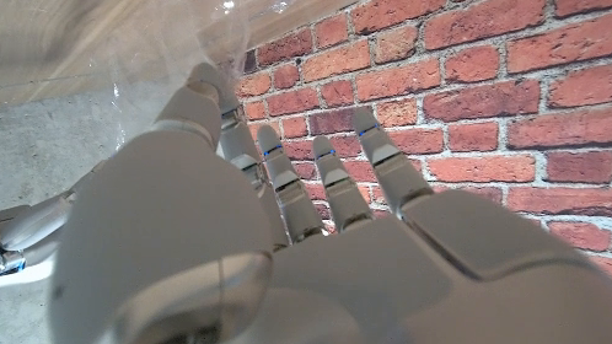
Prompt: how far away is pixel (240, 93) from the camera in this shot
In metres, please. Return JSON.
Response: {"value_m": 0.886}

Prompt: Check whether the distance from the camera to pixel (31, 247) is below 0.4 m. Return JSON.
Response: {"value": true}

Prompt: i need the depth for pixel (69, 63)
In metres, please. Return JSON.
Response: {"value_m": 0.394}

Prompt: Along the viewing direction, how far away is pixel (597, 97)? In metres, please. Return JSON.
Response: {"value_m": 0.516}

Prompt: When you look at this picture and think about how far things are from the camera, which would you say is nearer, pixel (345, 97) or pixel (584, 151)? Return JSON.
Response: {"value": "pixel (584, 151)"}

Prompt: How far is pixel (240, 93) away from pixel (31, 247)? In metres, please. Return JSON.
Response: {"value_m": 0.721}

